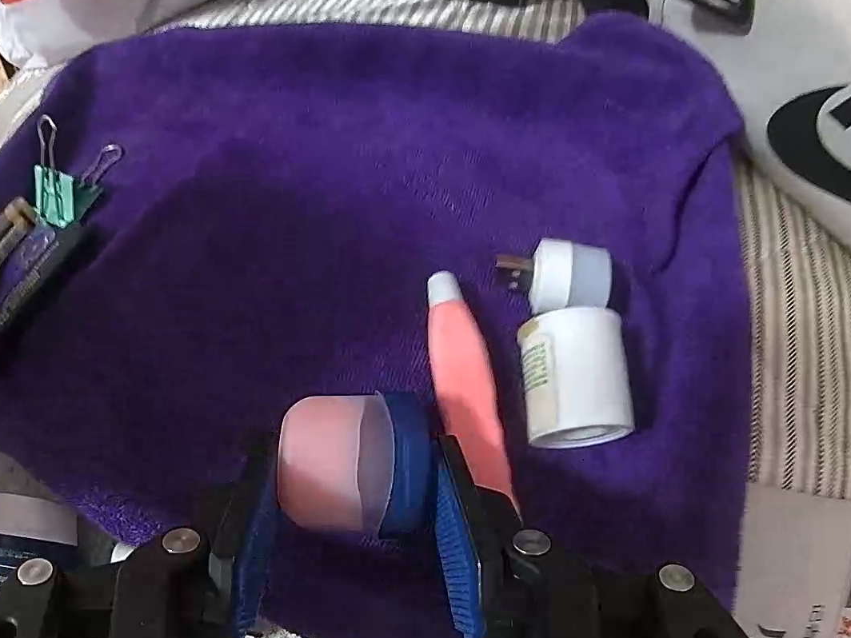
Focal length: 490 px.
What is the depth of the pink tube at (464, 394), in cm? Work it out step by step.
Physical size ≈ 1.7 cm
Opposite edges: (436, 400), (497, 388)
Size in pixels = √((497 - 436)² + (400 - 388)²) = 62 px
Distance = focal length · physical size / size in pixels = 490 · 1.7 / 62 = 13.4 cm
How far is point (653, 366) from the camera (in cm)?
13.1
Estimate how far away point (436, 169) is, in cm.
18.1
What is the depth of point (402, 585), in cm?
11.7
